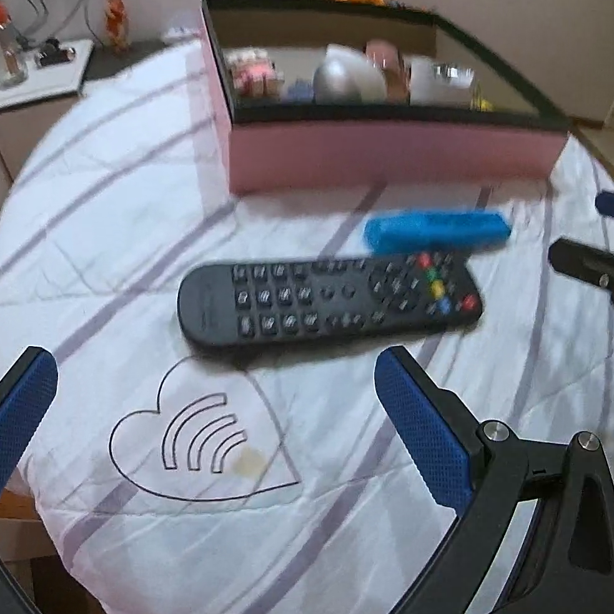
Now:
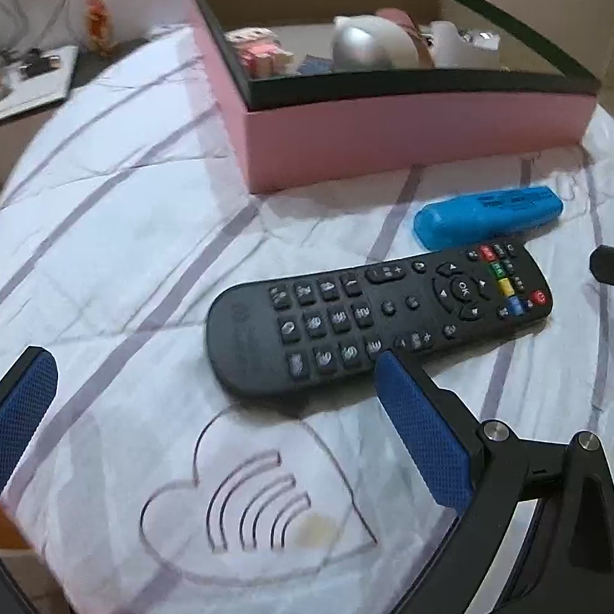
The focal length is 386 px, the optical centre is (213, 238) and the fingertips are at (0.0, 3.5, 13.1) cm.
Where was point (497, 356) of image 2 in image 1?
[422, 345]
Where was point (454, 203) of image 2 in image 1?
[401, 218]
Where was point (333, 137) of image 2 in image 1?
[303, 153]
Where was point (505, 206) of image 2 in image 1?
[450, 225]
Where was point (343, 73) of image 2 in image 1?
[314, 102]
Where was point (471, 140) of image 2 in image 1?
[432, 166]
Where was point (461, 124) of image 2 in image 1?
[422, 152]
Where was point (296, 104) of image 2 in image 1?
[272, 124]
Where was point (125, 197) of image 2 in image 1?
[125, 189]
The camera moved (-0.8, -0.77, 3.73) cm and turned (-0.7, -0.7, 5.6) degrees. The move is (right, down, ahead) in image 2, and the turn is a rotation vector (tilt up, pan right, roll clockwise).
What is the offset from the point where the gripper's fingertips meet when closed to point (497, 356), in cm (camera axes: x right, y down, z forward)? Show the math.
Same point in image 1: (422, 345)
Lens distortion: too large to triangulate
Depth by eye ≈ 11.2 cm
Right of the camera ≈ 10.8 cm
Down from the camera ≈ 4.5 cm
From the fingertips = (right, down, depth) − fingertips = (10.8, 4.5, 11.2) − (0.0, 3.5, 13.1) = (10.8, 1.0, -1.9) cm
If I closed now, would that point be between the fingertips? no
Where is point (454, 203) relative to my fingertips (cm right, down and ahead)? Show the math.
Same point in image 1: (401, 218)
Lens distortion: too large to triangulate
Depth by eye ≈ 15.0 cm
Right of the camera ≈ 11.0 cm
Down from the camera ≈ -1.6 cm
From the fingertips = (right, down, depth) − fingertips = (11.0, -1.6, 15.0) − (0.0, 3.5, 13.1) = (11.0, -5.1, 1.9) cm
If I closed now, would that point be between the fingertips? no
